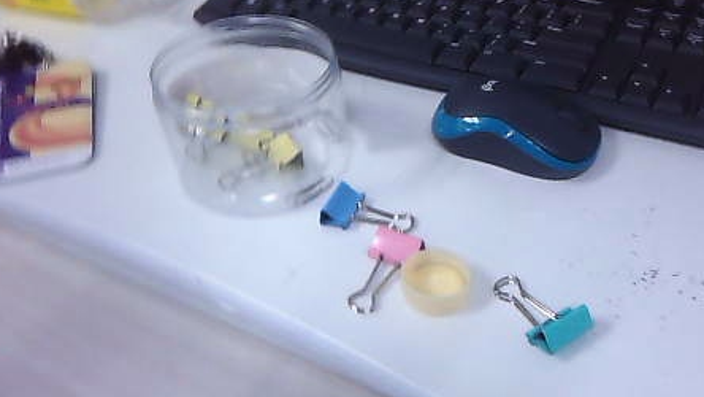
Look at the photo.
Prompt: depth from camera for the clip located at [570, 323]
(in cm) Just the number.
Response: 31.4

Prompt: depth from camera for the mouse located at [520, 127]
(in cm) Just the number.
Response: 39.3

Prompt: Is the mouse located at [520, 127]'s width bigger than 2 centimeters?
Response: yep

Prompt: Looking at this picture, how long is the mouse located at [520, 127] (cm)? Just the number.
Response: 9.3

